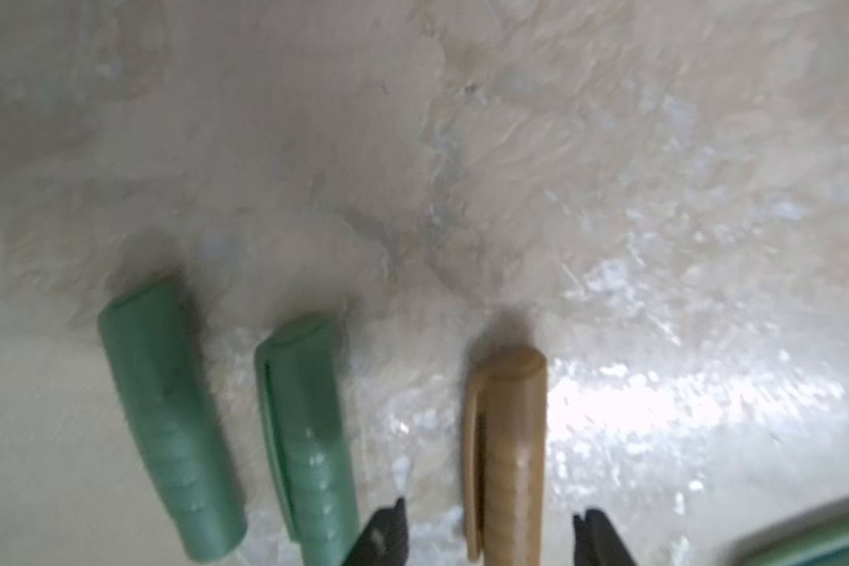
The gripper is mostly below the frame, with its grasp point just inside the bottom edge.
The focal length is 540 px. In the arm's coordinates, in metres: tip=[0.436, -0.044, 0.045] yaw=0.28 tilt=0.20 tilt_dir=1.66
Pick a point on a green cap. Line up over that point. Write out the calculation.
Green cap: pixel (143, 329)
Spot straight below the gripper: (481, 468)
Offset right in the image ~ -0.063 m
Offset up in the image ~ 0.032 m
Image right, in the arm's axes = (cos(yaw), sin(yaw)) = (cos(0.28), sin(0.28)) = (0.961, 0.276)
Image up, in the arm's axes = (-sin(yaw), cos(yaw)) = (-0.276, 0.961)
Move = offset right * image right + offset up * image up = -0.063 * (0.961, 0.276) + 0.032 * (-0.276, 0.961) = (-0.069, 0.013) m
New position = tip + move = (0.436, -0.044) + (-0.069, 0.013) = (0.367, -0.031) m
Distance to move = sqrt((-0.069)**2 + 0.013**2) = 0.070 m
Lined up before moving (within 0.02 m)? 0.070 >= 0.02, so no
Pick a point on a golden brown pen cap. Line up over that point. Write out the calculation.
Golden brown pen cap: pixel (506, 386)
Spot straight below the gripper: (481, 468)
Offset right in the image ~ 0.004 m
Offset up in the image ~ 0.019 m
Image right, in the arm's axes = (cos(yaw), sin(yaw)) = (cos(0.28), sin(0.28)) = (0.961, 0.276)
Image up, in the arm's axes = (-sin(yaw), cos(yaw)) = (-0.276, 0.961)
Move = offset right * image right + offset up * image up = 0.004 * (0.961, 0.276) + 0.019 * (-0.276, 0.961) = (-0.001, 0.019) m
New position = tip + move = (0.436, -0.044) + (-0.001, 0.019) = (0.435, -0.025) m
Distance to move = sqrt((-0.001)**2 + 0.019**2) = 0.019 m
Lined up before moving (within 0.02 m)? 0.019 < 0.02, so yes
